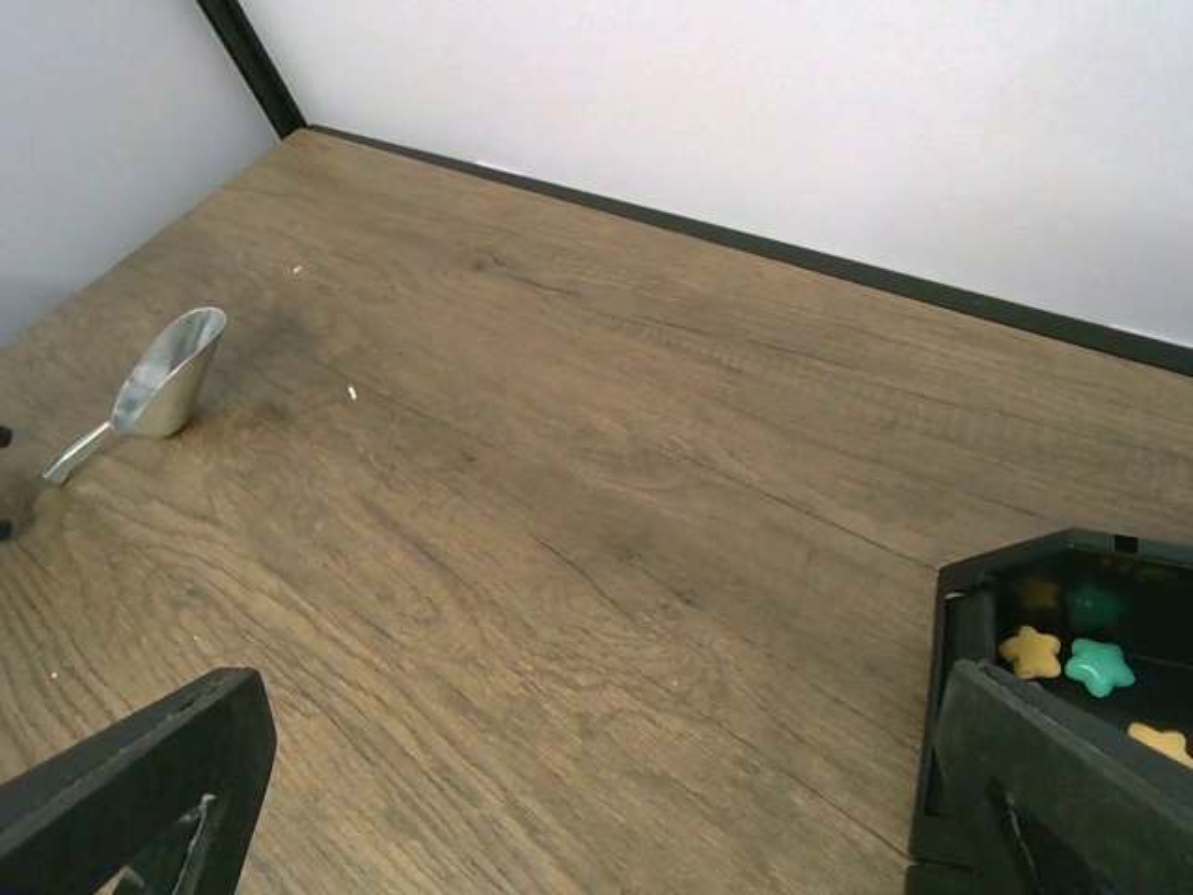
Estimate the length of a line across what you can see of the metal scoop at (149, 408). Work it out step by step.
Physical span ≈ 5.1 cm
Edge pixels: (123, 386), (175, 430)
Apparent span = √((175 - 123)² + (430 - 386)²) = 68 px
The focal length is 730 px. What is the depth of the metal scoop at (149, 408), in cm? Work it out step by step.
Depth = focal length · physical span / apparent span = 730 · 5.1 / 68 = 54.7 cm
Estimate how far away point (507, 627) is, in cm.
38.4
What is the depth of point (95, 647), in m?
0.438
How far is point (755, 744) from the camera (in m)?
0.321
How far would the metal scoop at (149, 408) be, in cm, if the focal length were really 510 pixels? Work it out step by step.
Depth = focal length · physical span / apparent span = 510 · 5.1 / 68 = 38.2 cm
